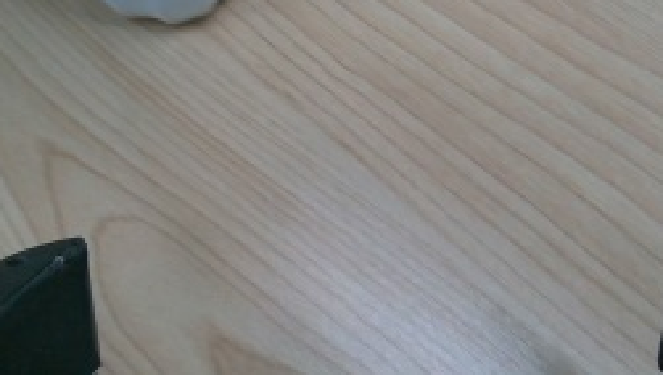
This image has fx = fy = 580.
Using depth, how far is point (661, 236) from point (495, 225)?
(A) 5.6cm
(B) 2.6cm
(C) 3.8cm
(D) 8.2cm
C
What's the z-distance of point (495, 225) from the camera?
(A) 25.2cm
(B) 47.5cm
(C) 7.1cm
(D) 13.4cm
D
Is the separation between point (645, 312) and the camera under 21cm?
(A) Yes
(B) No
A
